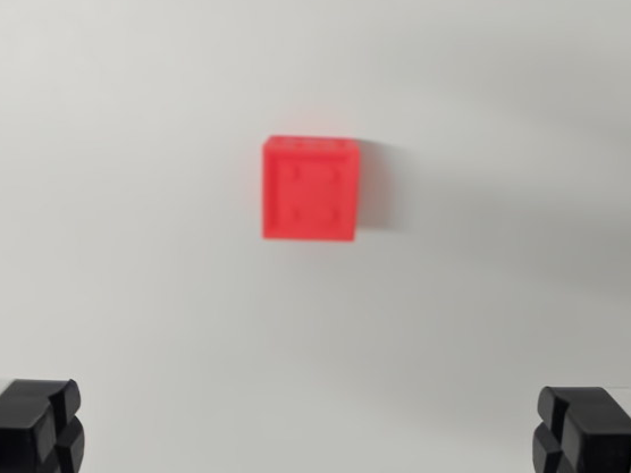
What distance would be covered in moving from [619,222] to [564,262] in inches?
1.66

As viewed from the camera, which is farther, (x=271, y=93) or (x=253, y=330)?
(x=253, y=330)

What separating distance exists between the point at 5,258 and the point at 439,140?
29.5 centimetres

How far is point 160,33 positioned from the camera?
1.141ft

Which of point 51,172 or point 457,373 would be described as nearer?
point 51,172

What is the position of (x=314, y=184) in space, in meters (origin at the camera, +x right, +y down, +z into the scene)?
(0.000, -0.029, 0.323)

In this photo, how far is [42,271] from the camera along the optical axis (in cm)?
38.8

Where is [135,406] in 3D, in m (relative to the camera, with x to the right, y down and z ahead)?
(-0.130, 0.123, 0.415)

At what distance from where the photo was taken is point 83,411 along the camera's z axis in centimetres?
41.5

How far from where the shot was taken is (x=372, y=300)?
1.286ft

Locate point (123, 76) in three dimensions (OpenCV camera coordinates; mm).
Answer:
(-117, -97, 355)

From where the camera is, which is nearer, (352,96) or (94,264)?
(352,96)

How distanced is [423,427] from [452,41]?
0.872 feet

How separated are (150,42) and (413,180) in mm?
182

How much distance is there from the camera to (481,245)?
381 mm

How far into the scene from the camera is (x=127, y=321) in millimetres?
397

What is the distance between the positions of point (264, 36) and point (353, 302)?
18.0 cm

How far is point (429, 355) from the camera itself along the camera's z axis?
40.2 cm

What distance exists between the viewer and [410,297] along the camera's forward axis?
1.283 ft

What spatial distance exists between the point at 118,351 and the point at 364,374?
174 mm

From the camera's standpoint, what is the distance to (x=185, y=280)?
38.9 centimetres
